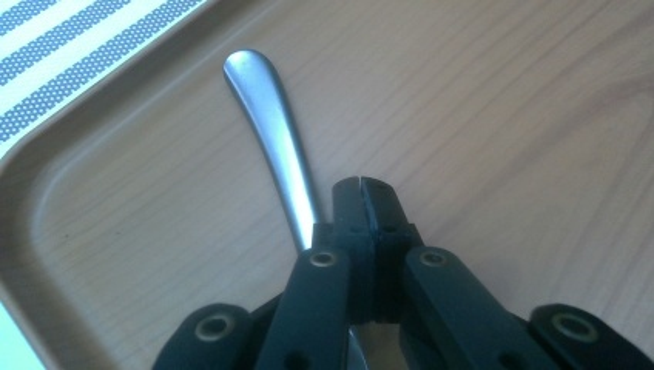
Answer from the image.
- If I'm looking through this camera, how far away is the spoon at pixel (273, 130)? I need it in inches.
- 4.7in.
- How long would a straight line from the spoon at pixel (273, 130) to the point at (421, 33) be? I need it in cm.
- 7.3cm.
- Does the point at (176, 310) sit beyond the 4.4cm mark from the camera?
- Yes.
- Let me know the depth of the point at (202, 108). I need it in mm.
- 126mm.
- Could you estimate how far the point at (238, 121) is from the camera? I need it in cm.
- 12.5cm.
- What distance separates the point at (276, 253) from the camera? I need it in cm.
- 11.2cm.
